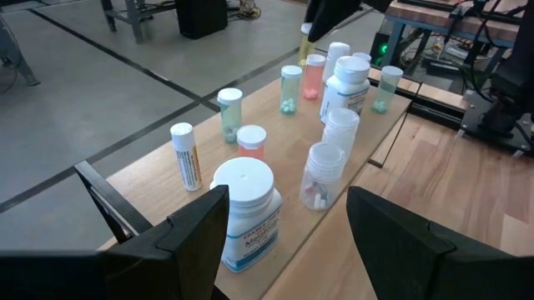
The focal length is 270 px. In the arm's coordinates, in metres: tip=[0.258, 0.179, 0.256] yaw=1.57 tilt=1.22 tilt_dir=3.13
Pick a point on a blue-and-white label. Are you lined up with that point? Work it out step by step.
Blue-and-white label: at (253, 239)
Going straight down, the gripper lands: below the picture
Offset right in the picture ≈ -0.018 m
Offset up in the picture ≈ 0.033 m
Picture right, in the arm's axes = (cos(yaw), sin(yaw)) = (cos(1.57), sin(1.57)) = (0.001, 1.000)
Picture up, in the arm's axes = (-sin(yaw), cos(yaw)) = (-1.000, 0.001)
Move = offset right * picture right + offset up * picture up = -0.018 * (0.001, 1.000) + 0.033 * (-1.000, 0.001) = (-0.033, -0.018) m
New position = tip + move = (0.258, 0.179) + (-0.033, -0.018) = (0.225, 0.161) m
Length of the move = sqrt((-0.033)^2 + (-0.018)^2) = 0.038 m
Lined up (within 0.02 m)? 0.038 >= 0.02, so no
